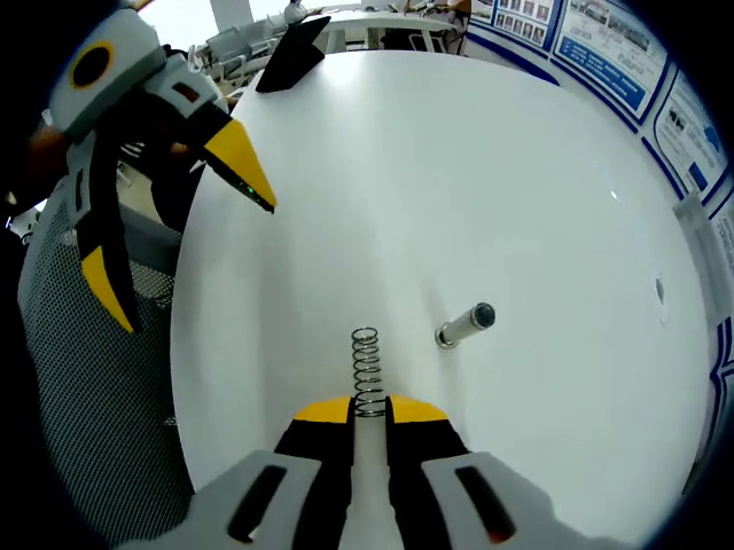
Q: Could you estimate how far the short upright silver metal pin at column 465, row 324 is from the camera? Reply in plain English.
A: 10.3 cm, roughly.
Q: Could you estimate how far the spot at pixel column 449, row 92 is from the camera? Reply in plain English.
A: 27.5 cm, roughly.
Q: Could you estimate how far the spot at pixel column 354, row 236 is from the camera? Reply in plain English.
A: 17.5 cm, roughly.
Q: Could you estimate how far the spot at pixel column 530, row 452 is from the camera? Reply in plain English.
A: 11.4 cm, roughly.
